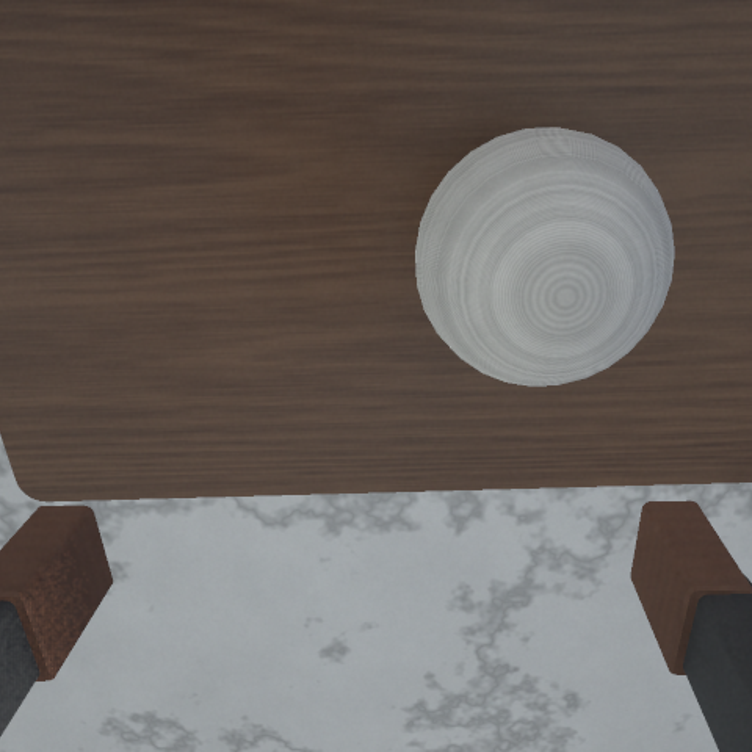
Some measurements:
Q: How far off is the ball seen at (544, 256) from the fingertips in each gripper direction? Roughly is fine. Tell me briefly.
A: Estimate: 4 cm right, 4 cm up and 4 cm forward.
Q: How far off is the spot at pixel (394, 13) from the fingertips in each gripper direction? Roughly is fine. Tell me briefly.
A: Estimate: 0 cm right, 9 cm up and 11 cm forward.
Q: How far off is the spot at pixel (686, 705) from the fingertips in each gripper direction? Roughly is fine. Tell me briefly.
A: Estimate: 13 cm right, 18 cm down and 10 cm forward.
